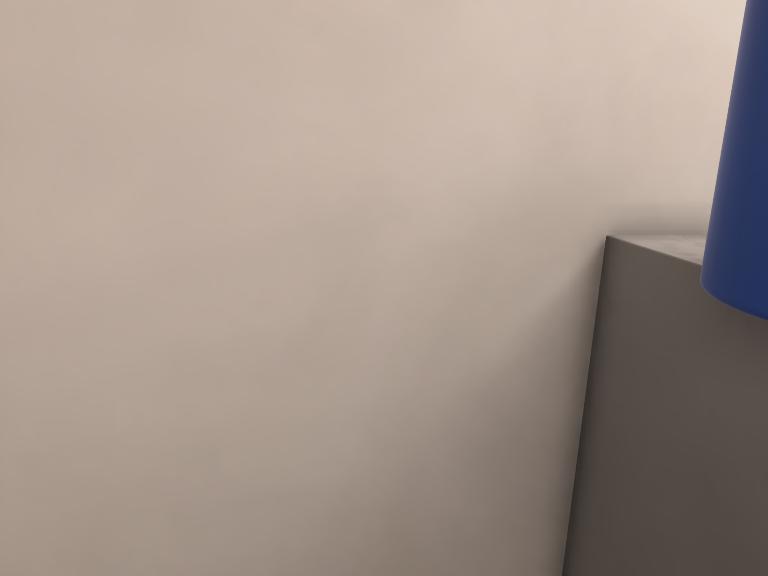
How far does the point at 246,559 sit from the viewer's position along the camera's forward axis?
70.9cm

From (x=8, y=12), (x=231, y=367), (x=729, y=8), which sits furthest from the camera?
(x=729, y=8)

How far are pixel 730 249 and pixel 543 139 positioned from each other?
0.268m

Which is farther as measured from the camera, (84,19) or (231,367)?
(231,367)

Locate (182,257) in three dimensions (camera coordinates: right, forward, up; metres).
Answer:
(-0.179, 0.613, 0.027)

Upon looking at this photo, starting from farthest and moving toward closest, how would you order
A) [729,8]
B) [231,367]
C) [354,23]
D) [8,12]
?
[729,8]
[231,367]
[354,23]
[8,12]

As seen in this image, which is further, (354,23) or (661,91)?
(661,91)

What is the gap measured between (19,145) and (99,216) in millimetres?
80

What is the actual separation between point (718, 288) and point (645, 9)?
348 mm

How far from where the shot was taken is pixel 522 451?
0.775 m

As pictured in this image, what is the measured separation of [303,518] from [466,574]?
21.6cm

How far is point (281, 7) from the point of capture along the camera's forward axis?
0.584 metres

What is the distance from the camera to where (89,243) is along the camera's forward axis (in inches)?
23.13

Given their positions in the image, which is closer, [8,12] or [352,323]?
[8,12]

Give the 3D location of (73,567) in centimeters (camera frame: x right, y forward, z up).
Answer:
(-29.5, 65.7, -26.6)

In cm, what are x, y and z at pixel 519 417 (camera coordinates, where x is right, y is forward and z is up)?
(14.9, 76.1, -14.3)

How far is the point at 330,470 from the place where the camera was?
71.0cm

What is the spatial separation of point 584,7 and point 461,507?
0.535 meters

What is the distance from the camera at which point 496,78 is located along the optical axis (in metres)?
0.654

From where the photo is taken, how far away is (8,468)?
616mm

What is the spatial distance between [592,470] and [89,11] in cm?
66.6

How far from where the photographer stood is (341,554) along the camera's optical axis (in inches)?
29.15

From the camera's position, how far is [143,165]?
0.584m
